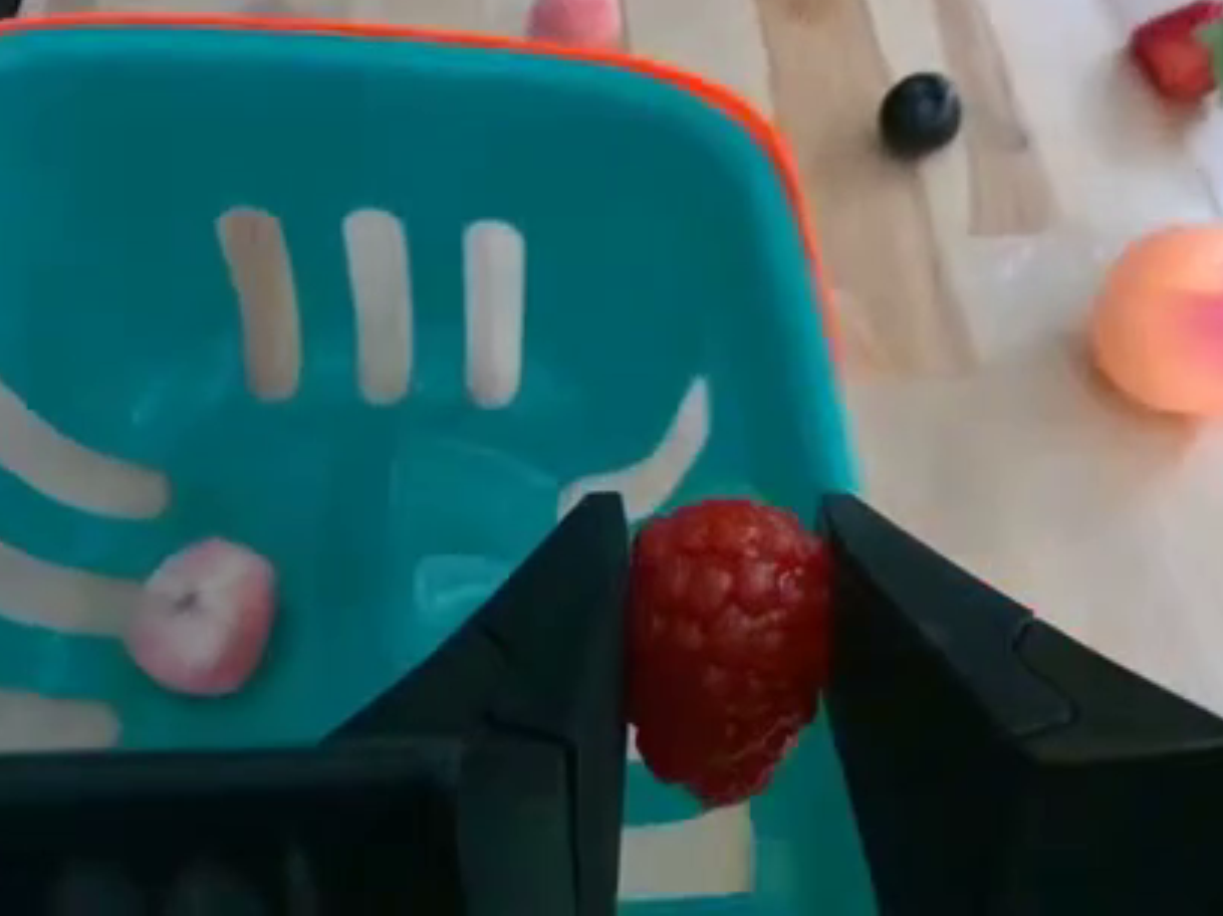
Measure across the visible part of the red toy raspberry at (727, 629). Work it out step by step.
True span ≈ 2.8 cm
Edges: (722, 803), (732, 502)
Span in the image = sqrt((732 - 722)^2 + (803 - 502)^2) = 301 px
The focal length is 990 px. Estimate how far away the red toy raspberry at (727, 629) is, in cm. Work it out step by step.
Depth = focal length * true span / span in the image = 990 * 2.8 / 301 = 9.2 cm
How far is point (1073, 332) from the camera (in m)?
0.281
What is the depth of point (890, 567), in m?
0.085
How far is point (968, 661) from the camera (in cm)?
6.9
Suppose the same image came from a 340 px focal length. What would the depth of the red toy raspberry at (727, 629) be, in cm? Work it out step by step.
Depth = focal length * true span / span in the image = 340 * 2.8 / 301 = 3.2 cm
